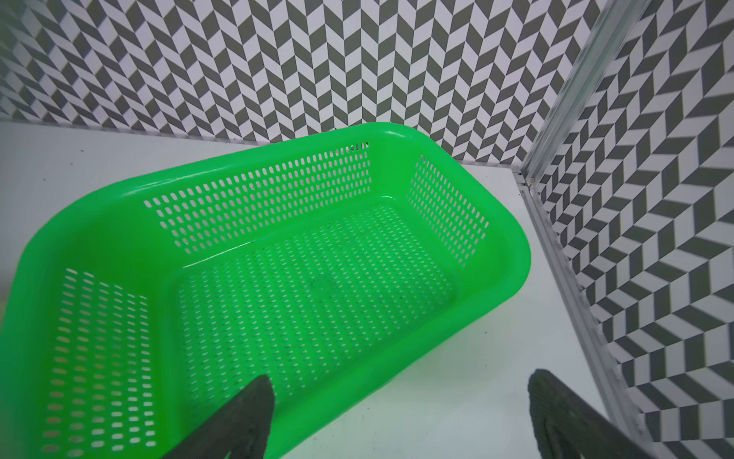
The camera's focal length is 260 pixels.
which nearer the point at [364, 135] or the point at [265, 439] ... The point at [265, 439]
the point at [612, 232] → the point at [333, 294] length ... 14.7 inches
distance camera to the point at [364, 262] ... 13.1 inches
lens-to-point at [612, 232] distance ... 13.4 inches
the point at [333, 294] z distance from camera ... 12.0 inches
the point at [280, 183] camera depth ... 12.2 inches
